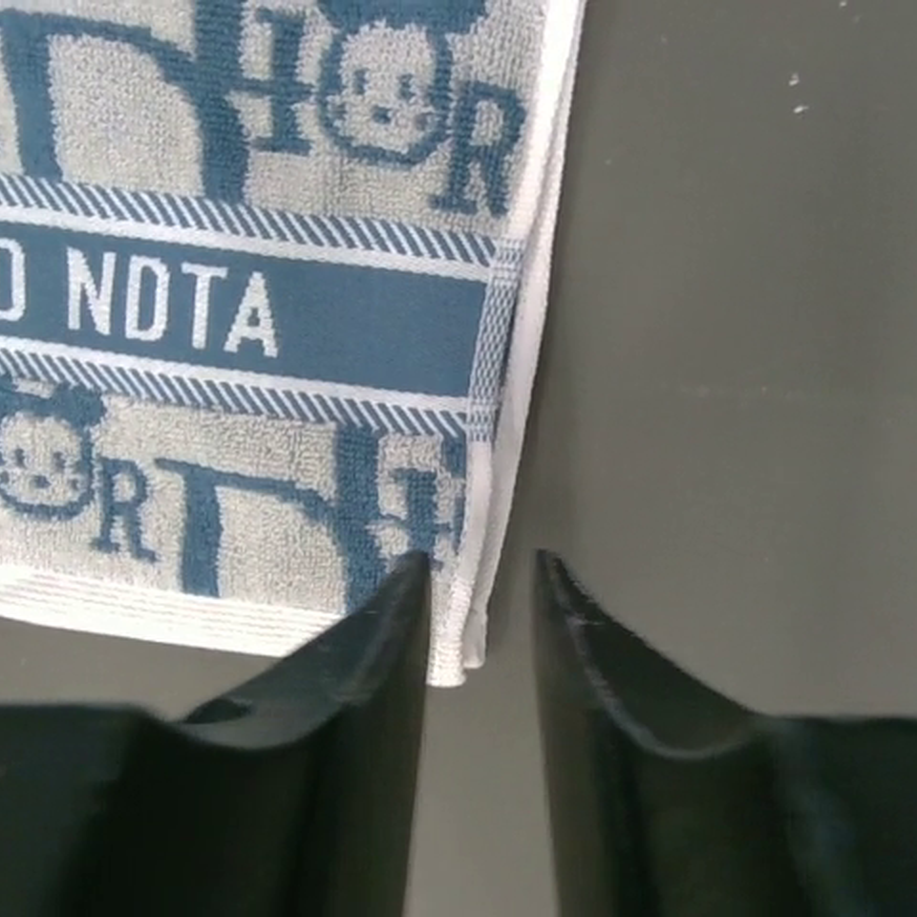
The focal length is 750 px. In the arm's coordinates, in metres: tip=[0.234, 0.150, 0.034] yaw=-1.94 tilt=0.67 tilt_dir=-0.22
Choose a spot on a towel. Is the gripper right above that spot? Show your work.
Towel: pixel (222, 247)
Where the gripper would land: (494, 534)
Offset right in the image ≈ -0.055 m
Offset up in the image ≈ 0.062 m
Image right, in the arm's axes = (cos(yaw), sin(yaw)) = (cos(-1.94), sin(-1.94)) = (-0.361, -0.933)
Image up, in the arm's axes = (-sin(yaw), cos(yaw)) = (0.933, -0.361)
Move = offset right × image right + offset up × image up = -0.055 × (-0.361, -0.933) + 0.062 × (0.933, -0.361) = (0.078, 0.029) m
Goal = tip + move = (0.234, 0.150) + (0.078, 0.029) = (0.312, 0.179) m
Distance to move = √(0.078² + 0.029²) = 0.083 m
Lined up (within 0.02 m)? 0.083 ≥ 0.02, so no
